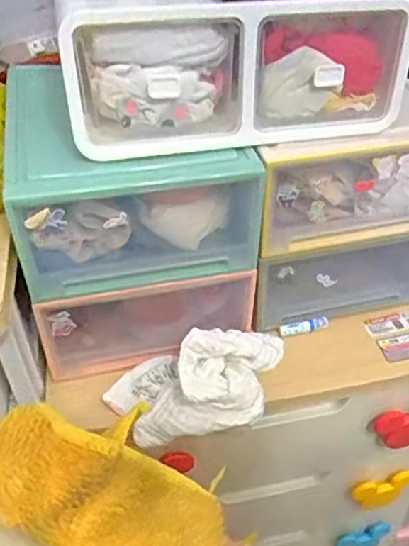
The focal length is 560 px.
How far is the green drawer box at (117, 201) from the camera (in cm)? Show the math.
Opposite edges: (3, 184), (263, 184)
Real size ≈ 30.0 cm
Size in pixels = 263 − 3 = 260 px
Depth = focal length × real size ÷ size in pixels = 560 × 30.0 ÷ 260 = 64.6 cm
